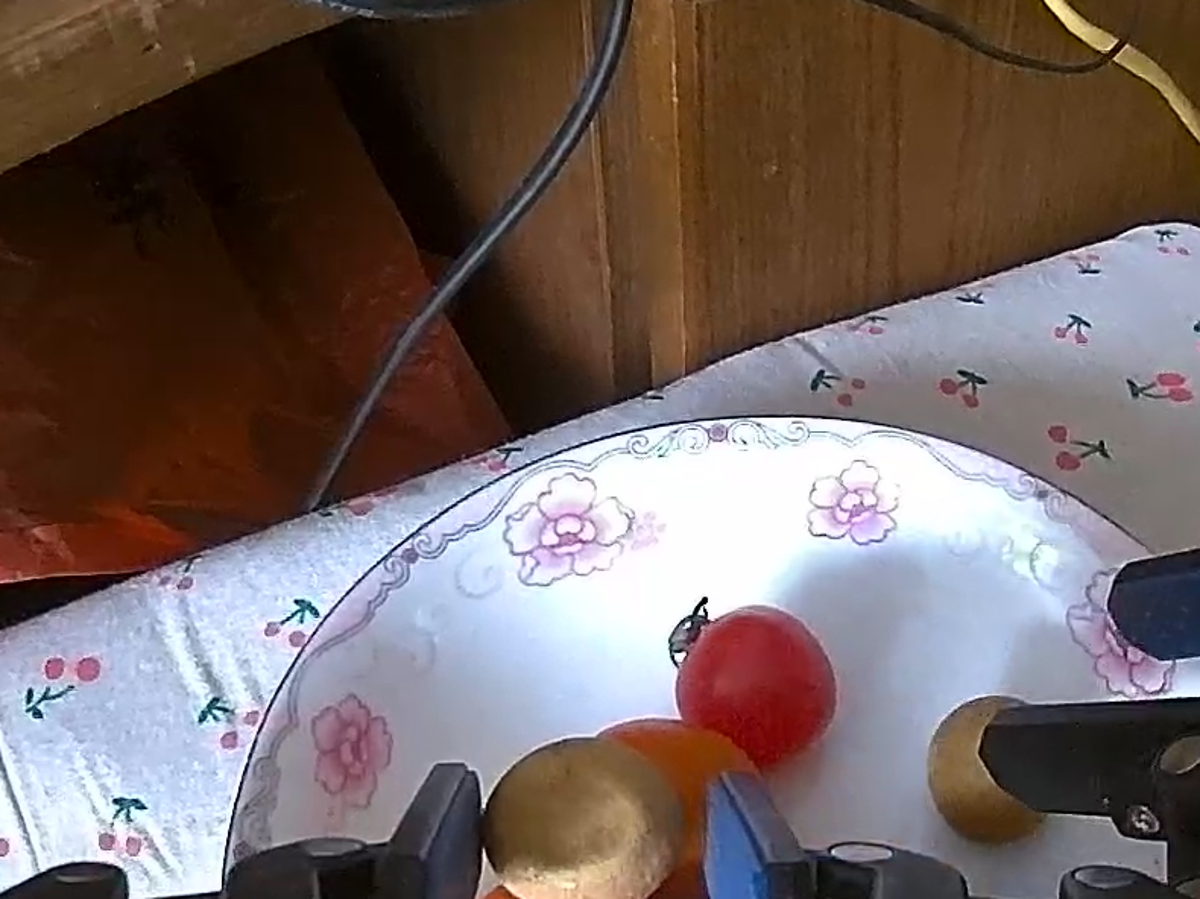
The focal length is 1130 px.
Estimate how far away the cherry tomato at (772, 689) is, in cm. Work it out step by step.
Physical size: about 3.2 cm
Edges: (678, 630), (827, 724)
Apparent size = sqrt((827 - 678)^2 + (724 - 630)^2) = 176 px
Distance from the camera = focal length * physical size / apparent size = 1130 * 3.2 / 176 = 20.5 cm
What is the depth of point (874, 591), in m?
0.224
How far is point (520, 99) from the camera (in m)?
0.296
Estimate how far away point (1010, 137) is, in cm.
27.4
